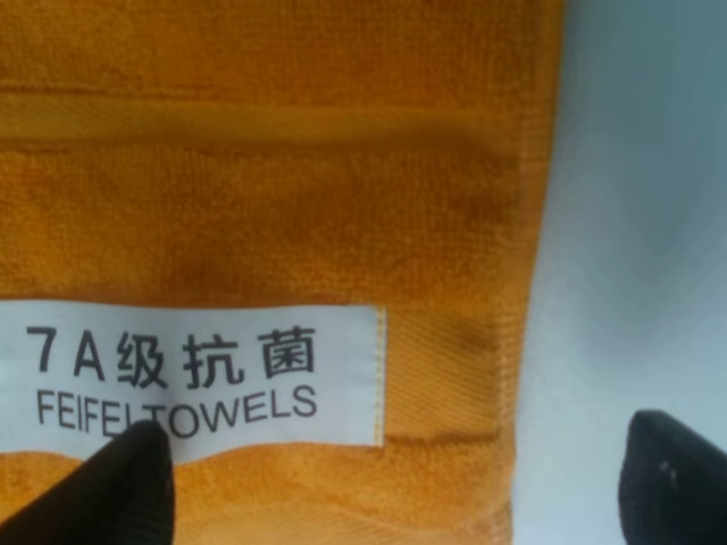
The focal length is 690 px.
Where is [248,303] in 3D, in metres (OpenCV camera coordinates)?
(-0.022, 0.005, 0.124)

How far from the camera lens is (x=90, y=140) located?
5.06 inches

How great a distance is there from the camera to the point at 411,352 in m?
0.126

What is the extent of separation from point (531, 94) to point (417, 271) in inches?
1.46

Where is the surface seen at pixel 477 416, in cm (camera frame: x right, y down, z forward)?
(2.0, 2.6, 13.1)

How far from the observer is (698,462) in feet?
0.325

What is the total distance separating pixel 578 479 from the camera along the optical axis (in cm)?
14.8

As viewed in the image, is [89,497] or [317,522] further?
[317,522]

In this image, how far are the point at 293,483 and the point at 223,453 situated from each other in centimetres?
1.6

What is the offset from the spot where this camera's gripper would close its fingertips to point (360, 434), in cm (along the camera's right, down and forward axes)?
(-0.5, 0.0, 0.8)

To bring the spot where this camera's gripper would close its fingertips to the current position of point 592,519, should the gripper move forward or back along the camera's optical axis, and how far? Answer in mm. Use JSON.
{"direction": "forward", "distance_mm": 26}

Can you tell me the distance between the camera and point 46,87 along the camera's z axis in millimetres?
127

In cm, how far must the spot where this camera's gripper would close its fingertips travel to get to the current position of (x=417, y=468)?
1.2

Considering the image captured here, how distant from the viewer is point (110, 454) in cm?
10.5

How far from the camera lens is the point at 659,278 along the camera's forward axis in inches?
5.28

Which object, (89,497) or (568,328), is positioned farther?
(568,328)

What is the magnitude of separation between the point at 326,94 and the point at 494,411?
0.067 meters

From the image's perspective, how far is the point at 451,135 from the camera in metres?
0.123

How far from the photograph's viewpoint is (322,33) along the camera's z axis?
120 mm

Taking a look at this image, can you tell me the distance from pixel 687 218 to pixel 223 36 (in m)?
0.091

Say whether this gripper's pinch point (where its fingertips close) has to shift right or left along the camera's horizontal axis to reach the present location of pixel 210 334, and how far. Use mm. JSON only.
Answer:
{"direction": "left", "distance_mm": 32}

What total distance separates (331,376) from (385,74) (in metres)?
0.056

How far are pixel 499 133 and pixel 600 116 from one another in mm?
21

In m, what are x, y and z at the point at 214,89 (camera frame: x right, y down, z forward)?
(-0.028, -0.034, 0.126)

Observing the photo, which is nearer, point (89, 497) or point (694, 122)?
point (89, 497)
